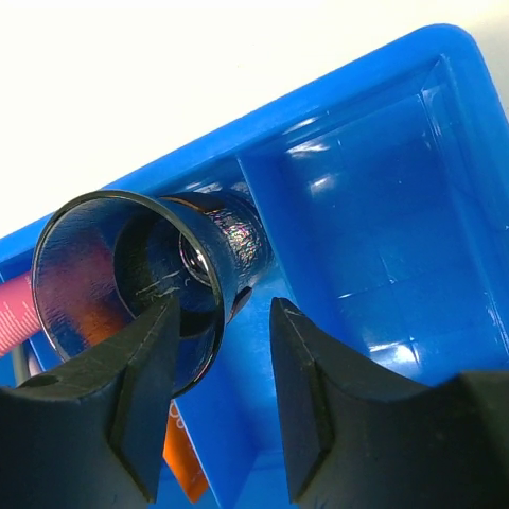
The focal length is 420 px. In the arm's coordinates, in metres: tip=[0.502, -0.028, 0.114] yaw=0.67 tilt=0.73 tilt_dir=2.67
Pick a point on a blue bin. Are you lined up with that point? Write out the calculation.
Blue bin: at (383, 174)
Going straight down, the gripper lands at: (222, 305)
Gap right in the picture: about 0.050 m
Gap up in the picture: about 0.045 m
Picture right, in the arm's axes = (cos(yaw), sin(yaw)) = (cos(0.67), sin(0.67)) = (0.784, 0.621)
Picture up, in the arm's axes = (-sin(yaw), cos(yaw)) = (-0.621, 0.784)
Move = gap right * picture right + gap up * picture up = 0.050 * (0.784, 0.621) + 0.045 * (-0.621, 0.784) = (0.011, 0.066) m
Goal = tip + move = (0.502, -0.028) + (0.011, 0.066) = (0.513, 0.038) m
Length of the move = sqrt(0.011^2 + 0.066^2) = 0.067 m
Lined up (within 0.02 m)? 0.067 >= 0.02, so no
